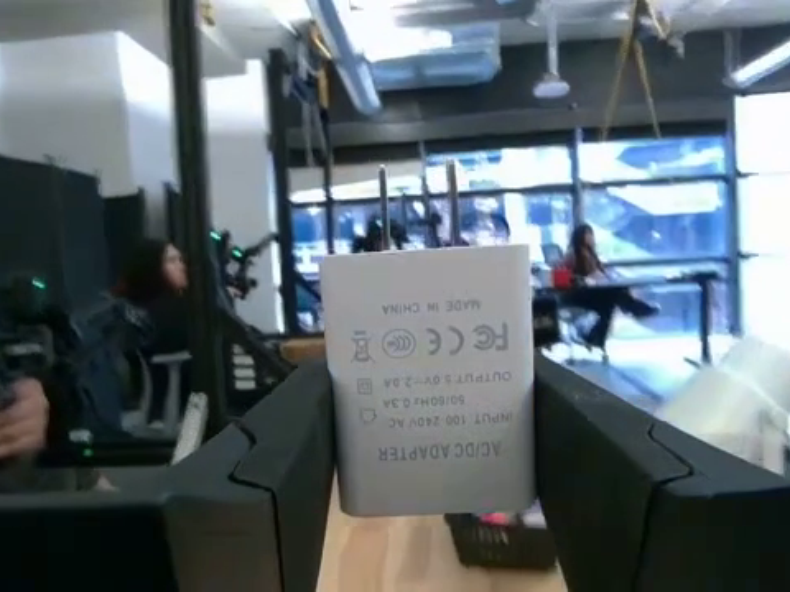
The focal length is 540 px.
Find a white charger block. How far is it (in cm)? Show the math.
Pixel: (428, 309)
Opposite edges: (424, 251), (437, 512)
Span in the image = √((437 - 424)² + (512 - 251)²) = 261 px
True span ≈ 4.6 cm
Distance from the camera = focal length · true span / span in the image = 540 · 4.6 / 261 = 9.5 cm
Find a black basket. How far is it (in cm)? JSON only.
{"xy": [494, 545], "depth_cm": 47.6}
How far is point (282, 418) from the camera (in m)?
0.076
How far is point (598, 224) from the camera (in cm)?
411.3
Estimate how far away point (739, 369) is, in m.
0.564
